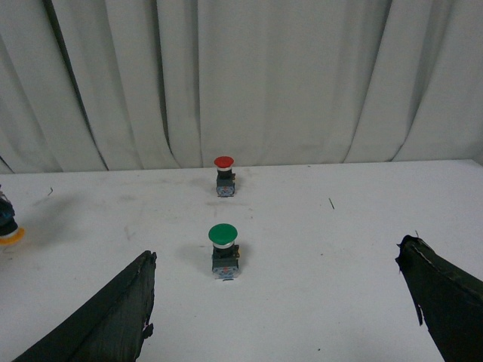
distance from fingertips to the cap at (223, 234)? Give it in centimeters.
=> The gap from the gripper tips to the cap at (223, 234) is around 29.2 cm.
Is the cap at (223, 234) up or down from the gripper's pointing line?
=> To aim directly at the cap at (223, 234), the end effector must shift, in its own frame, down.
